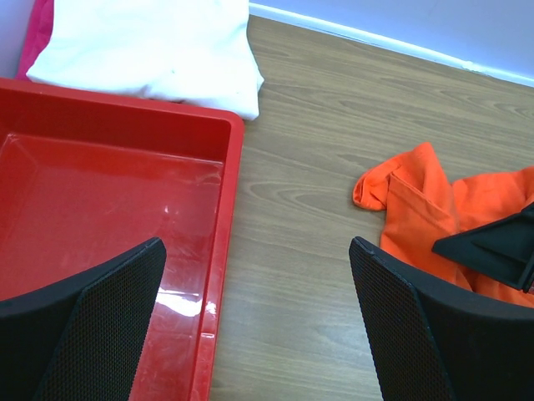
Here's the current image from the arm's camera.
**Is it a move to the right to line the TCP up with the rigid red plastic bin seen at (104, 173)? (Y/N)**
N.

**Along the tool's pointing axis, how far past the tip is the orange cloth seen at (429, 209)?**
5.4 inches.

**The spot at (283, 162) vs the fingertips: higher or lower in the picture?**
Higher.

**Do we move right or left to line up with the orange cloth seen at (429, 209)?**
Right.

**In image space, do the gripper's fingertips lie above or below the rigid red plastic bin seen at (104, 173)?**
Below.

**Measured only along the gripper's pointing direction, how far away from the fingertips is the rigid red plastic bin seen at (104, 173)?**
7.4 inches.

